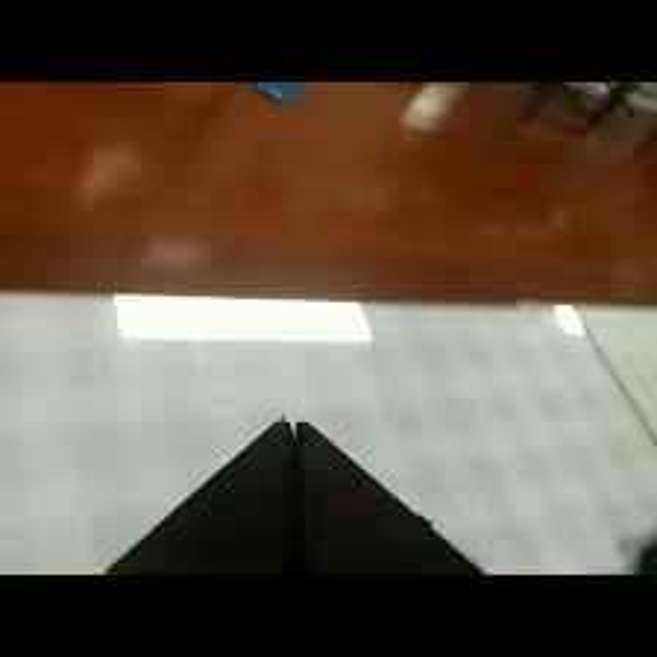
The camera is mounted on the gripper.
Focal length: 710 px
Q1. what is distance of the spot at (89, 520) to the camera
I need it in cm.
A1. 50.1 centimeters.

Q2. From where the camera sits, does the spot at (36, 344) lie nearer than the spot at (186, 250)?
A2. Yes.

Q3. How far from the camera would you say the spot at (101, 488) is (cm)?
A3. 51.9 centimeters.

